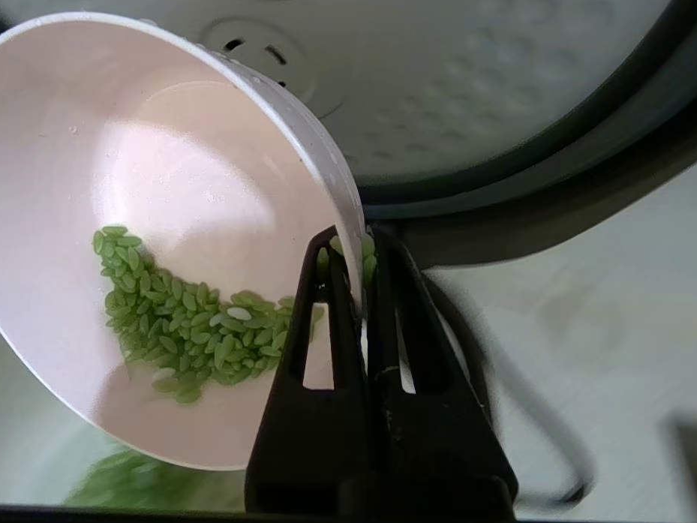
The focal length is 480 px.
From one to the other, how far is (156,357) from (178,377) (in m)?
0.012

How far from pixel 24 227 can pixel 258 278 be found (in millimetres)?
86

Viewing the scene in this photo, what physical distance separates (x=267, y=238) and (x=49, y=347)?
0.291 ft

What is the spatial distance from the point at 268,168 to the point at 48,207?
0.278 ft

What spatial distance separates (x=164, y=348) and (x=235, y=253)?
4.8cm

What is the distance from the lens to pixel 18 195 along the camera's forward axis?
0.161m

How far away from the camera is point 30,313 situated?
165 millimetres

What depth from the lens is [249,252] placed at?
17.4 cm

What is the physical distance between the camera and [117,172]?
17.5cm

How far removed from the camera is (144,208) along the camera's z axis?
178 mm

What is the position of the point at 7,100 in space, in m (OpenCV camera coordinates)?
(-0.102, -0.049, 0.137)

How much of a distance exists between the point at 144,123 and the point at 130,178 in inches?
0.91

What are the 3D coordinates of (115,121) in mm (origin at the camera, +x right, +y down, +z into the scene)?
(-81, -49, 162)

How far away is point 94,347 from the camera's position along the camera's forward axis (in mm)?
176

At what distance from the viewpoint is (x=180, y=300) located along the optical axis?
0.181 meters

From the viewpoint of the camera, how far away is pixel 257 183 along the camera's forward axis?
0.536ft

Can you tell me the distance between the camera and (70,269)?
6.97 inches

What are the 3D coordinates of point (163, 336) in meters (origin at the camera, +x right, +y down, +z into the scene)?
(-0.072, 0.029, 0.183)
